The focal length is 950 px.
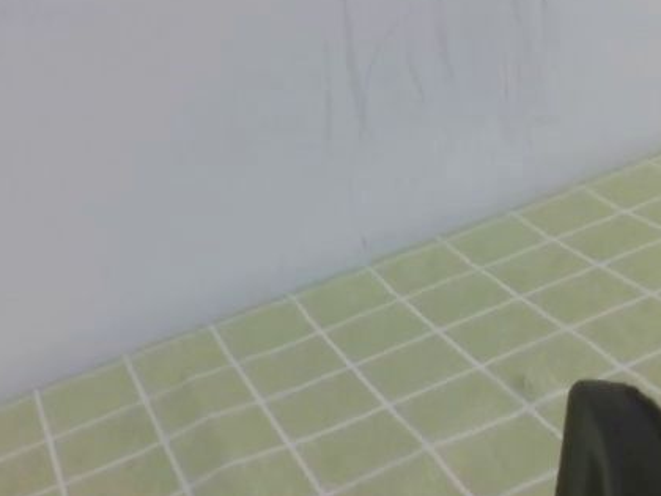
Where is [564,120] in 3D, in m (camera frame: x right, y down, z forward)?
(0.141, -0.077, 0.581)

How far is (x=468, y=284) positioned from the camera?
1.661ft

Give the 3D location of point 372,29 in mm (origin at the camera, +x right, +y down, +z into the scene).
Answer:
(22, -117, 509)

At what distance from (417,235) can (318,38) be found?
0.446 ft

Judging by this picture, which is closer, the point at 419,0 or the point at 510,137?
the point at 419,0

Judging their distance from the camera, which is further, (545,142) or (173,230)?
(545,142)

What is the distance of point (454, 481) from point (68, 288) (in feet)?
0.755

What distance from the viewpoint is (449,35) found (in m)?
0.530

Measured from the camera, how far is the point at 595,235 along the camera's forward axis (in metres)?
0.526

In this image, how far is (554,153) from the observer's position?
1.929 ft

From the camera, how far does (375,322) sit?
49.0 cm

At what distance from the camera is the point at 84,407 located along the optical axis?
47.2 centimetres

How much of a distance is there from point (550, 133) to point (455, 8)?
0.105 metres

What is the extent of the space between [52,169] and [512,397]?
244 millimetres

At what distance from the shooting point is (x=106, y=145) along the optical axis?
473mm

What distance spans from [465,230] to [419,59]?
0.105 metres

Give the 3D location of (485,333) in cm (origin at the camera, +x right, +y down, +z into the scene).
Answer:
(7.5, 4.1, 46.1)

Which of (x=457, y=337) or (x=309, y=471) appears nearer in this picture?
(x=309, y=471)

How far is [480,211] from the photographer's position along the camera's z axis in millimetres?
579

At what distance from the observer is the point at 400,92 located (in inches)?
20.88

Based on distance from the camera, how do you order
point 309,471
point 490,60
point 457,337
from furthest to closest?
point 490,60, point 457,337, point 309,471

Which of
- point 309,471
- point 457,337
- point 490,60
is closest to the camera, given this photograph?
point 309,471

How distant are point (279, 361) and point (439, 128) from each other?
0.171 metres
